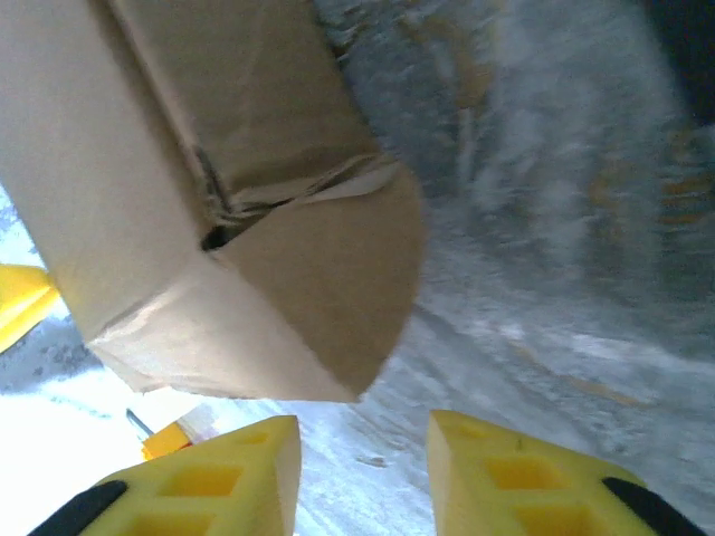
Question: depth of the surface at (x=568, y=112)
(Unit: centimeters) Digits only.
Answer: 8.6

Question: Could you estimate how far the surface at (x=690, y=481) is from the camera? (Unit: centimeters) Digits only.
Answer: 9.9

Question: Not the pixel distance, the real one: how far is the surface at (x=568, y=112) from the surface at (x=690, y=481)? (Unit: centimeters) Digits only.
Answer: 8.8

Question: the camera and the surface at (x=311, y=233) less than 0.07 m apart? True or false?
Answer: False.

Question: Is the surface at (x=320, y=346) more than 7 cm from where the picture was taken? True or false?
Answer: True.

